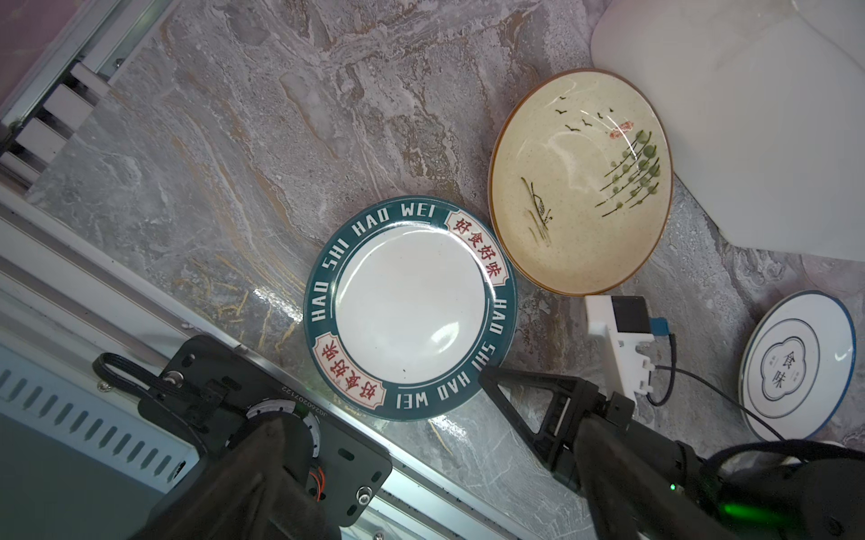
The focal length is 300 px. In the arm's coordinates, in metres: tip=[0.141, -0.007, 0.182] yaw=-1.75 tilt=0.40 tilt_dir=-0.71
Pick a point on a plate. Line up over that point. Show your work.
Plate: at (410, 304)
Spot straight below the gripper: (383, 302)
Error right in the picture ≈ 0.023 m
Error up in the picture ≈ -0.004 m
Picture right, in the arm's axes = (cos(yaw), sin(yaw)) = (cos(-1.75), sin(-1.75)) = (-0.178, -0.984)
Picture up, in the arm's axes = (-sin(yaw), cos(yaw)) = (0.984, -0.178)
Move = error right × picture right + error up × picture up = 0.023 × (-0.178, -0.984) + (-0.004) × (0.984, -0.178) = (-0.008, -0.022) m
Target = tip + move = (0.141, -0.007) + (-0.008, -0.022) = (0.133, -0.029) m
Distance to move = √((-0.008)² + (-0.022)²) = 0.023 m
Already lined up (within 0.02 m)? 0.023 ≥ 0.02, so no
